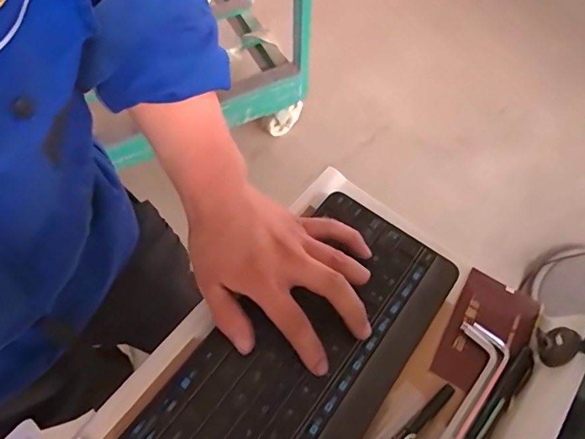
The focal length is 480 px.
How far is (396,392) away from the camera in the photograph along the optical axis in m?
0.389

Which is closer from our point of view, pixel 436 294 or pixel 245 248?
pixel 245 248

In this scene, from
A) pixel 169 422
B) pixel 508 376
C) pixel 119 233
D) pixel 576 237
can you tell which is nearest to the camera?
pixel 169 422

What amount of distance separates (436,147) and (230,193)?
143.7 centimetres

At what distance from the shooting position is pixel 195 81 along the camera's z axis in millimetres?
380

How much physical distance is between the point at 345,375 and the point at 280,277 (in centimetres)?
9.2

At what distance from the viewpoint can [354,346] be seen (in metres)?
0.392

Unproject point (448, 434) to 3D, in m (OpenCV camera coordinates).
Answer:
(0.116, 0.159, 0.373)

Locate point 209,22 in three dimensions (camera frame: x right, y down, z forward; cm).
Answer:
(-6.7, -16.1, 38.1)

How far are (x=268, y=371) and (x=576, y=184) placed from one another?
1.577m

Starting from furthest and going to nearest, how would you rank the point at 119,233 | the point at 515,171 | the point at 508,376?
1. the point at 515,171
2. the point at 119,233
3. the point at 508,376

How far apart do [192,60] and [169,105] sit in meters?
0.040

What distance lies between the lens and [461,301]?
432 mm

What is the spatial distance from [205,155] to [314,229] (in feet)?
0.362

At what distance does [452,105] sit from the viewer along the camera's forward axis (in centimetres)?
203.7

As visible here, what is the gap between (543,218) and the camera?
1.534 meters

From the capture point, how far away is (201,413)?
36.7 centimetres

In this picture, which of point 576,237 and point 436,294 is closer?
point 436,294

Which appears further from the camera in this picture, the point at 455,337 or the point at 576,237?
the point at 576,237

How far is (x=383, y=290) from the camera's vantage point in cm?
41.5

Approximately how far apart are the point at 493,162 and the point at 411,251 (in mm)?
1396

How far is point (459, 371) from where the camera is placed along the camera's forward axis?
40.5 centimetres

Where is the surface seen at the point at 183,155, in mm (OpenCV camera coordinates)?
(-88, -52, 385)
